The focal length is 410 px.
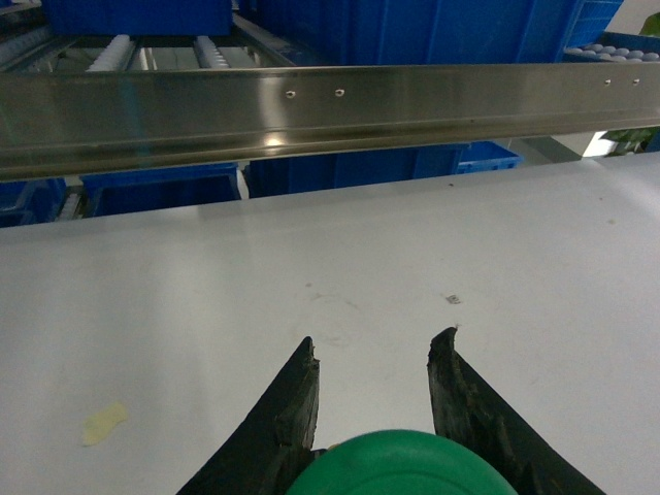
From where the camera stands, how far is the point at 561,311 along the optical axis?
448mm

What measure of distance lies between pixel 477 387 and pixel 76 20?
991 millimetres

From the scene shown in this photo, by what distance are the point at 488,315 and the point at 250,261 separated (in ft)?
0.86

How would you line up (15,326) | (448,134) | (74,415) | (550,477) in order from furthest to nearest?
1. (448,134)
2. (15,326)
3. (74,415)
4. (550,477)

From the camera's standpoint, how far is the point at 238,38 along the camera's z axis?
78.4 cm

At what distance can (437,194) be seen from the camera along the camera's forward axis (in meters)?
0.60

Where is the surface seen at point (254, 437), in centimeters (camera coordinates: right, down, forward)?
(-1.4, 2.9, 6.7)

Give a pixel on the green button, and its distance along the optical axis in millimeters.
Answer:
(397, 466), 63 millimeters

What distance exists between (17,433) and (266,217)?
317mm

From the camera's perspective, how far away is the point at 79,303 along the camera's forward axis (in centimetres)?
39.6

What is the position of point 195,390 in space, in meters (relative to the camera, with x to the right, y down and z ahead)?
(-0.119, 0.111, 0.342)

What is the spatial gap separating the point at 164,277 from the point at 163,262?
24 mm

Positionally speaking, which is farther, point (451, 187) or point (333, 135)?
point (451, 187)

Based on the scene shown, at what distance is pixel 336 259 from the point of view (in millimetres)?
473

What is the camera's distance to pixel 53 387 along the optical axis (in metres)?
0.33

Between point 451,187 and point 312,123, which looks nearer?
point 312,123

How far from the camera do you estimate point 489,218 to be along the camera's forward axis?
56.6cm

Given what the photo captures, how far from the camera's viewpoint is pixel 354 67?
17.71 inches
